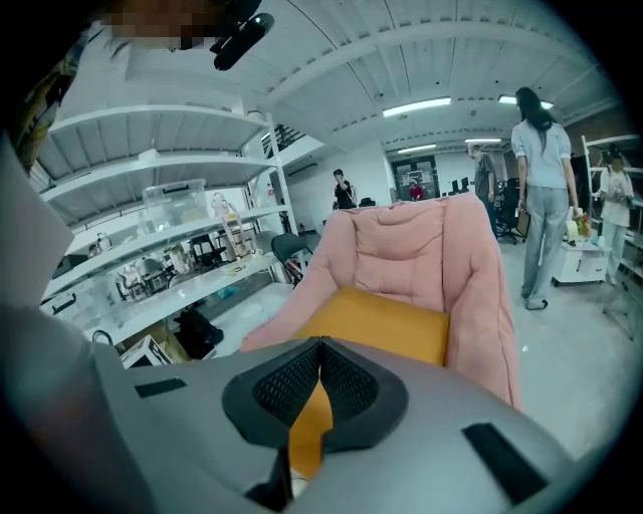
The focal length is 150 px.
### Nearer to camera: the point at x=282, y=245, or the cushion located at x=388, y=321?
The cushion located at x=388, y=321.

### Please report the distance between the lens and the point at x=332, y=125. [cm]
277.1 cm.

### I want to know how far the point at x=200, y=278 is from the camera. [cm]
106.4 cm.

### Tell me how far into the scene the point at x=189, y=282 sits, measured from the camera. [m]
1.013 m.

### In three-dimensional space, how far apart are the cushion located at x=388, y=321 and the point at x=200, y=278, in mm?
1378 mm.

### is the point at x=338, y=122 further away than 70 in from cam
Yes.

